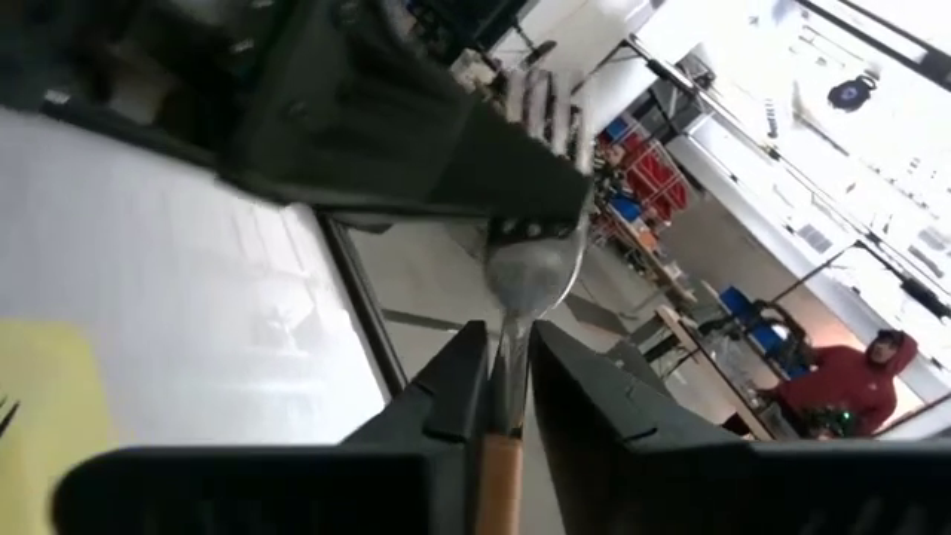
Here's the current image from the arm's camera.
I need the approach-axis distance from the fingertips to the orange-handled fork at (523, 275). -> Estimated 0.5cm.
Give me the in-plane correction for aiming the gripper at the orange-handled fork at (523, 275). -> 0.0cm to the left and 1.6cm up to line up with the orange-handled fork at (523, 275).
